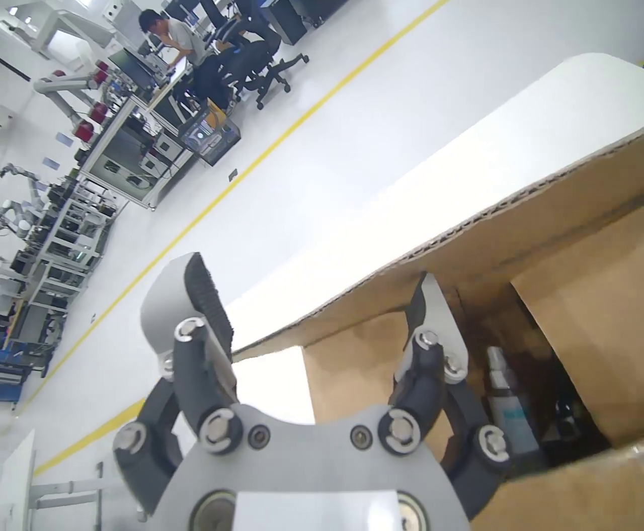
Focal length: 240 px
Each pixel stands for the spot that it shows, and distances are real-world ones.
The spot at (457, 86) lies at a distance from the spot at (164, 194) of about 3.28 m.
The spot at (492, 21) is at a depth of 1.24 m.
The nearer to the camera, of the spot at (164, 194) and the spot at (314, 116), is the spot at (314, 116).
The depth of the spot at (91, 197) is 4.28 m.
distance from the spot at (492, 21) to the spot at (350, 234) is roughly 1.86 m
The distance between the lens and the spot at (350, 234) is 0.46 m.
